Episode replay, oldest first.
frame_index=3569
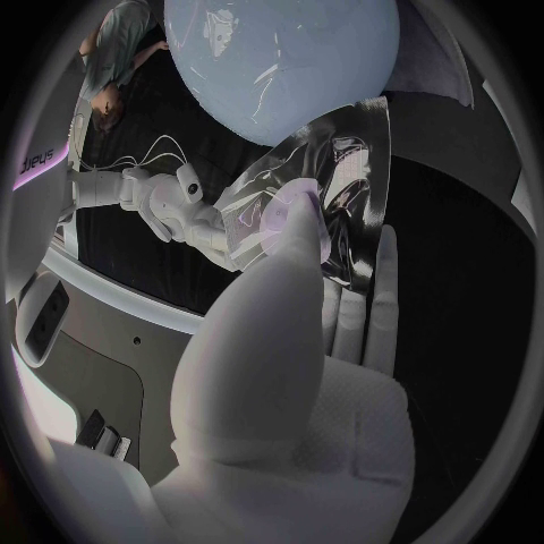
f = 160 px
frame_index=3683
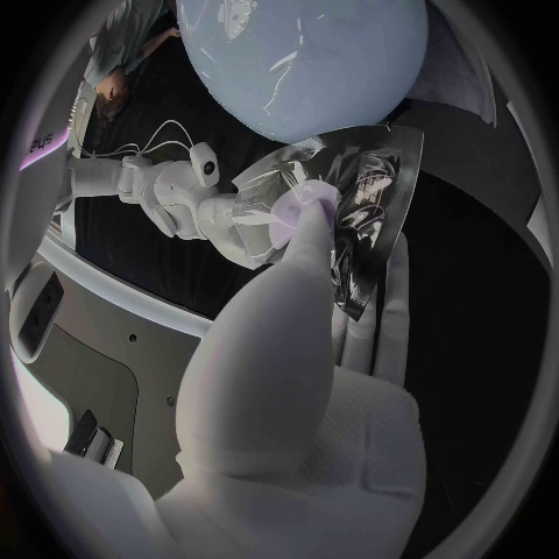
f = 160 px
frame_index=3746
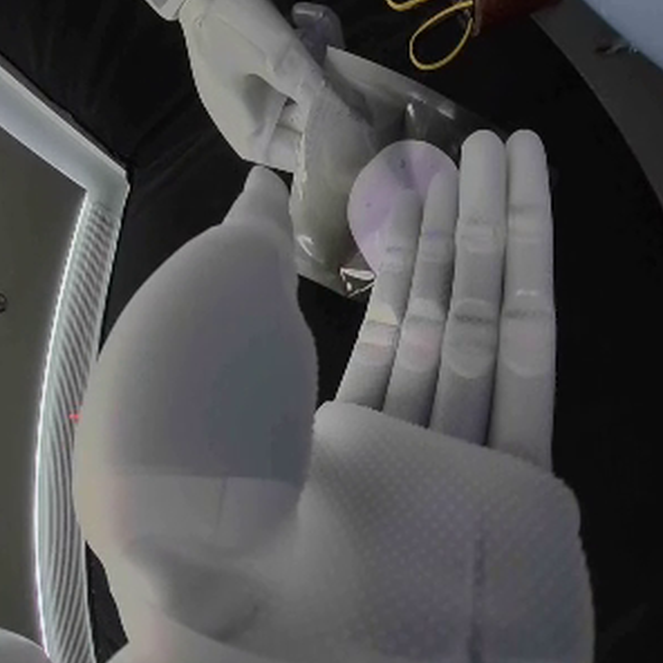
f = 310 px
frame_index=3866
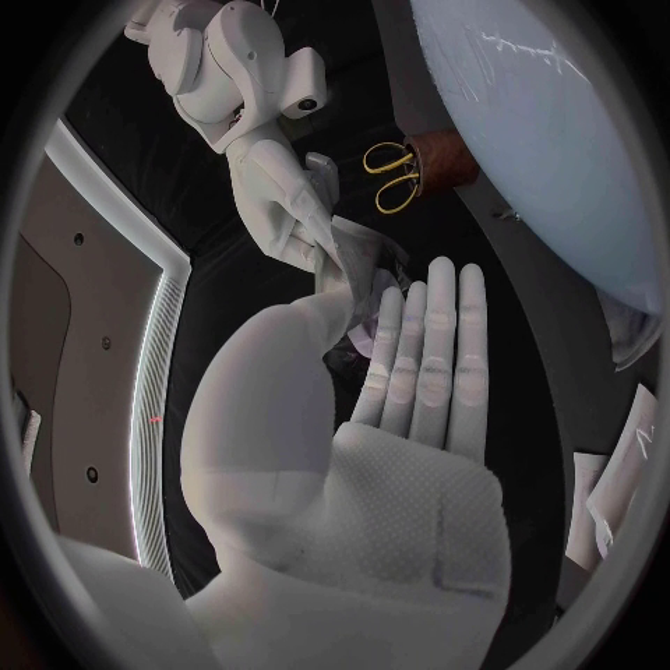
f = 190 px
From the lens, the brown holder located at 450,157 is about 0.21 metres away.
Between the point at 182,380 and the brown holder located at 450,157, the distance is 1.47 metres.
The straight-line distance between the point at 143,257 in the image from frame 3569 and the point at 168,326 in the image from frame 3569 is 0.61 metres.
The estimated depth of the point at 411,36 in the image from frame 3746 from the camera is 0.64 metres.
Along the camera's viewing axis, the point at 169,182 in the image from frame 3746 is 1.17 metres out.
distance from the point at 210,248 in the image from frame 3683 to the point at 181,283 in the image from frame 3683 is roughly 0.47 metres
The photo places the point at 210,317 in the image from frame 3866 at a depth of 1.02 metres.
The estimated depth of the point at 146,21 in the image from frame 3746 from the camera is 0.77 metres.
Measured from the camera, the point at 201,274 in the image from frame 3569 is 1.43 metres away.
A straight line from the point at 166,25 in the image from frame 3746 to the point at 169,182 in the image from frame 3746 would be 0.55 metres long.
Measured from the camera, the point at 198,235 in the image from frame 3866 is 1.19 metres away.
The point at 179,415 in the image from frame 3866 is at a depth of 0.90 metres.
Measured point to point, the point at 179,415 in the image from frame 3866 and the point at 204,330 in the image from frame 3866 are 0.46 metres apart.
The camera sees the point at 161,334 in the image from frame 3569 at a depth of 1.25 metres.
